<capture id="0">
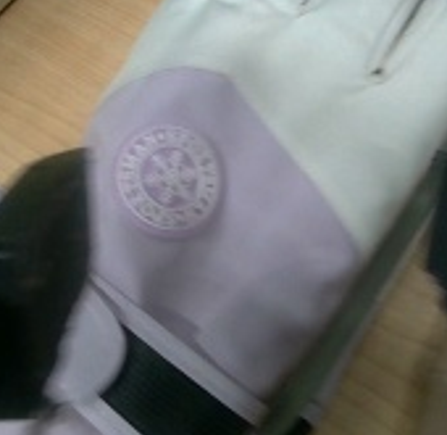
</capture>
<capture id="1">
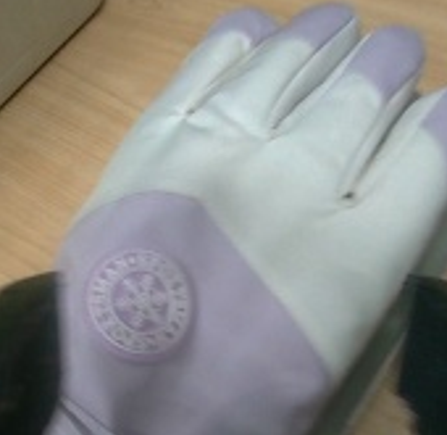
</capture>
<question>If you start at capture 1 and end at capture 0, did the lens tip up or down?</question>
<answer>down</answer>
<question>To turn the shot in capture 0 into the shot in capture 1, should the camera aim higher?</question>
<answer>yes</answer>
